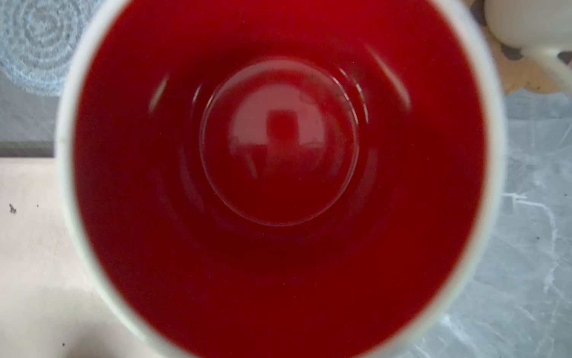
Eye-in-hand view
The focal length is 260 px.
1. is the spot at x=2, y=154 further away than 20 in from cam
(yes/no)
No
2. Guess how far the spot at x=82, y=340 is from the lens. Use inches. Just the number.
8.8
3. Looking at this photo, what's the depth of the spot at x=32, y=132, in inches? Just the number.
7.8
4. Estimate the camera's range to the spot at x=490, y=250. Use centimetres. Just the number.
20.3
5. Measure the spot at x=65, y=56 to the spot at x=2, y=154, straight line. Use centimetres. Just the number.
9.9
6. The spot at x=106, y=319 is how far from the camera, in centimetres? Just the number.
21.8
